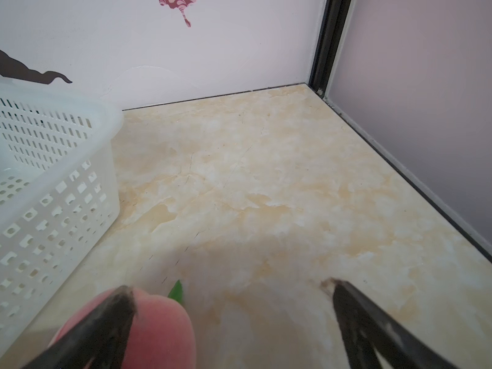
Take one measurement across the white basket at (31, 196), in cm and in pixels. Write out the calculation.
Actual size ≈ 19.9 cm
Opposite edges: (33, 83), (33, 317)
Size in pixels = 317 - 83 = 234 px
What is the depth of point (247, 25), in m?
0.381
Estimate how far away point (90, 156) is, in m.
0.137
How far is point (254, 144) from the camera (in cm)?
30.3
